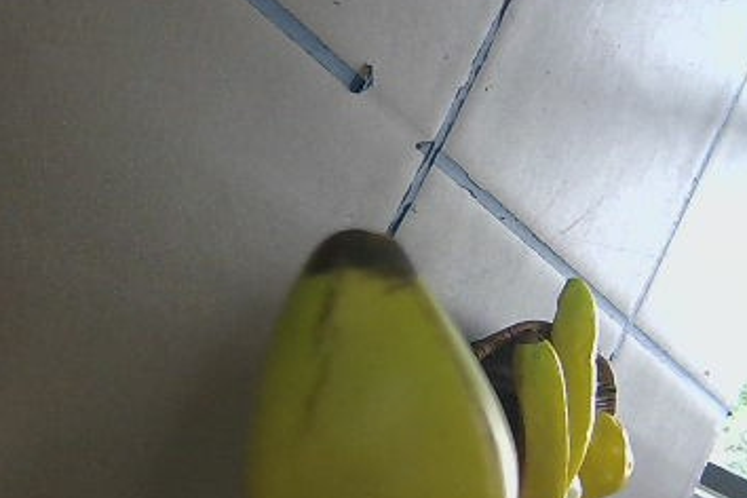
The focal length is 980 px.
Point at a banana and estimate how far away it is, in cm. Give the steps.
Position in the image: (577, 317)
Edges: (575, 279), (575, 475)
Size in the image = 475 - 279 = 196 px
Real size ≈ 13.2 cm
Depth = focal length · real size / size in the image = 980 · 13.2 / 196 = 66.0 cm
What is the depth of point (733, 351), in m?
1.138
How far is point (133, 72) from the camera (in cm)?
44.7
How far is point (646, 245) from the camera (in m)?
0.889
